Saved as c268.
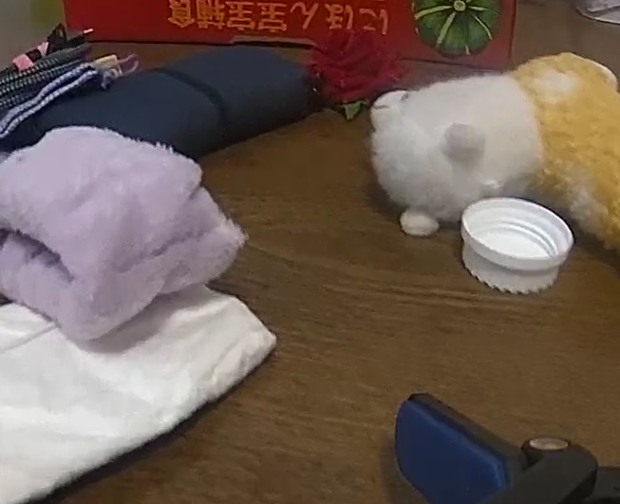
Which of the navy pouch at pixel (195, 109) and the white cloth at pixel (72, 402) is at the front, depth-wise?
the white cloth
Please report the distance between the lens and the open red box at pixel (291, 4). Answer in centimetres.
45.2 centimeters
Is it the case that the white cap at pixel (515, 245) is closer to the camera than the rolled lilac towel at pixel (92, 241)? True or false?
false
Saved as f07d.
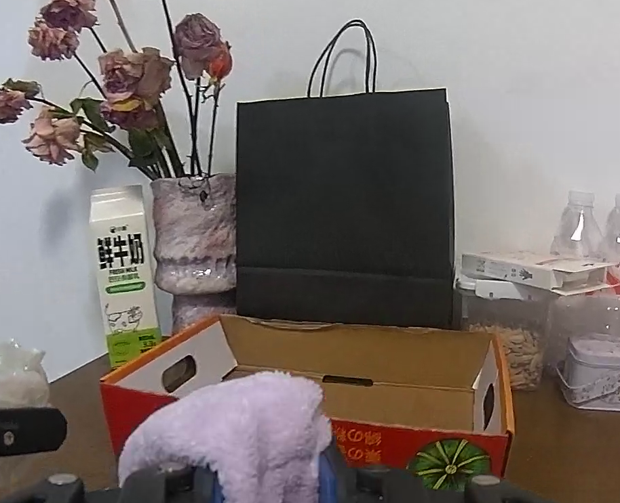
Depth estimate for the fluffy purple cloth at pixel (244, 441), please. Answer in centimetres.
10.6 centimeters
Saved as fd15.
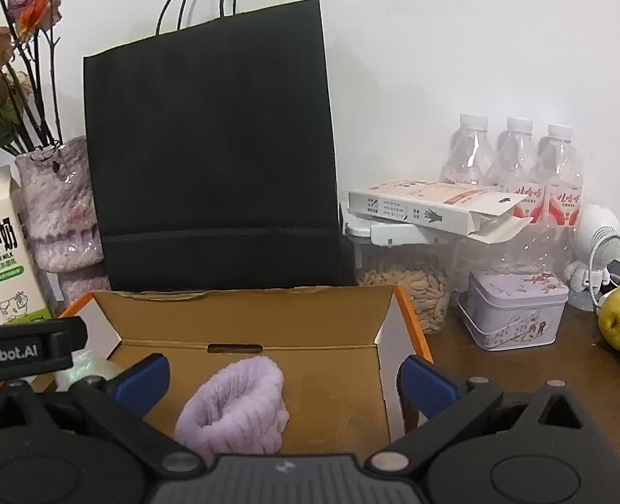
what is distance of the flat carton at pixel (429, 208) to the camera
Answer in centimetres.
28.5 centimeters
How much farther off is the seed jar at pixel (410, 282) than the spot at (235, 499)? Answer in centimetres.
29.2 centimeters
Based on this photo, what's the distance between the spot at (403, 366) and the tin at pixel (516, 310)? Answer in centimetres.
24.0 centimeters
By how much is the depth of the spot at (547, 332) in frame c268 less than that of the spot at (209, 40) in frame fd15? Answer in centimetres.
3.8 centimeters
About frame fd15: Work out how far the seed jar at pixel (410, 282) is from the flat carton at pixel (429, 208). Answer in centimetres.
8.3 centimeters
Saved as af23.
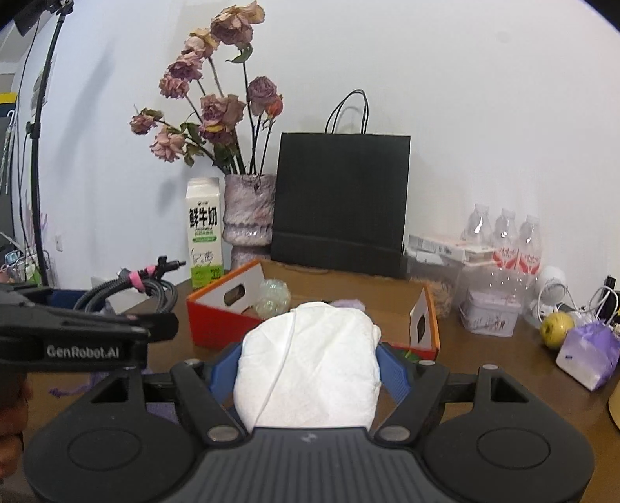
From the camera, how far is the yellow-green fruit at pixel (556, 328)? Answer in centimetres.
36.1 centimeters
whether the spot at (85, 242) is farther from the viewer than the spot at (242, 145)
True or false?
true
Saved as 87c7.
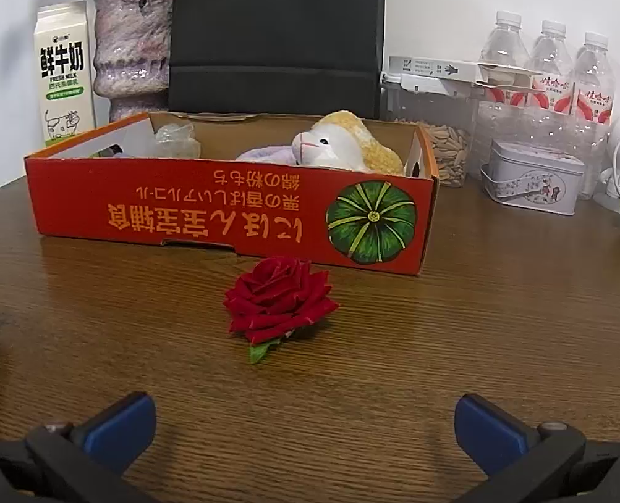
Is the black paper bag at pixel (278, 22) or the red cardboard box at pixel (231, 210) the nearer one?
the red cardboard box
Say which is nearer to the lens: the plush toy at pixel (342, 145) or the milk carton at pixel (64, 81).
the plush toy
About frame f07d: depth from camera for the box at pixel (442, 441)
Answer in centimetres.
30.4 centimeters
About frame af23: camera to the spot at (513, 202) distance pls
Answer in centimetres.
50.4 centimeters
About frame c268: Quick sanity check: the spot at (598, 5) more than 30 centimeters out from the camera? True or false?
true
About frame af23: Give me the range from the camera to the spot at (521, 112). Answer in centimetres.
45.2 centimeters
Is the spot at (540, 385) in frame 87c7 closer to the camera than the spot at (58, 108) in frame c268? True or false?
true
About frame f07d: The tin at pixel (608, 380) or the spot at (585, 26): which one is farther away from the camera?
the spot at (585, 26)
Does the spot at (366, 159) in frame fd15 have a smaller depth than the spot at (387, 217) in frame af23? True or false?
true
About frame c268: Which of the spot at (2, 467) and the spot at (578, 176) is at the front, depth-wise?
the spot at (2, 467)
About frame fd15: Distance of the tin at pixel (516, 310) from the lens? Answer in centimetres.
30.4 centimeters
